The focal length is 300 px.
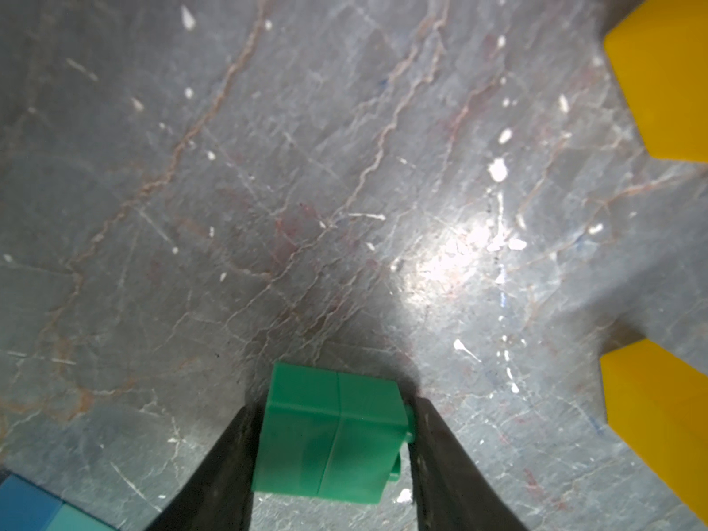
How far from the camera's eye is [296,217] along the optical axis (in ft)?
0.235

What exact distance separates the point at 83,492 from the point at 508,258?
15.5cm

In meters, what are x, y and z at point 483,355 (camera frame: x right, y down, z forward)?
(0.039, 0.025, 0.094)

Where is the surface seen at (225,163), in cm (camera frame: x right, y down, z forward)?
(-2.9, -2.2, 6.5)

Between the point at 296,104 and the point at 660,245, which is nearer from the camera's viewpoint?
the point at 296,104

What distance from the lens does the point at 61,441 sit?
0.293ft

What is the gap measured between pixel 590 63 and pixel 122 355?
0.441 feet

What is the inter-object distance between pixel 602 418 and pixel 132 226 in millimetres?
156

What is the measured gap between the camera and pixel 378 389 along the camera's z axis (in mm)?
87

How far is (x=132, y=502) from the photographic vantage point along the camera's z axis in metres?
0.102

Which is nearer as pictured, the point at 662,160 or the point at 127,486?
the point at 662,160

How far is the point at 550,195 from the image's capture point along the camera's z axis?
0.254 feet

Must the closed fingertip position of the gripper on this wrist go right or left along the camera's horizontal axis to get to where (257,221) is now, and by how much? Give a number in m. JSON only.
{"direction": "left", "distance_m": 0.017}

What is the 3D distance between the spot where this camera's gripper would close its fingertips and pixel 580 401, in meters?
0.082

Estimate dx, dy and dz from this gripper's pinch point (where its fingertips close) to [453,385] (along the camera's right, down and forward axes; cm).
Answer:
(3.8, -1.1, 0.1)

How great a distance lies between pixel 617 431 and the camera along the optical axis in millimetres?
108

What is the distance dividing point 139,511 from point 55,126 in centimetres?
12.1

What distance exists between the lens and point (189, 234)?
70 millimetres

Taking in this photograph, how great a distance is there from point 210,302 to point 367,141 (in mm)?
55

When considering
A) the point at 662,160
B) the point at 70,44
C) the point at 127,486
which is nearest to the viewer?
the point at 70,44

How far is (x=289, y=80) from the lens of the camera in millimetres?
60

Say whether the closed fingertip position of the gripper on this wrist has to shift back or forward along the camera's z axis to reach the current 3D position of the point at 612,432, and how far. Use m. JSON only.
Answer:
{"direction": "forward", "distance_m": 0.017}

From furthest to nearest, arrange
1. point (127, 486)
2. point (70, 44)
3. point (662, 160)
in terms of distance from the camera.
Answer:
point (127, 486), point (662, 160), point (70, 44)

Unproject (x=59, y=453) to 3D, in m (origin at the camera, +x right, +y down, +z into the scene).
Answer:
(-0.095, 0.057, 0.091)

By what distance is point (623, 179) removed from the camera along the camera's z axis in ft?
0.256

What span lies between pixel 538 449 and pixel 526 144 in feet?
0.331

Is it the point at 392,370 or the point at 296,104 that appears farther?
the point at 392,370
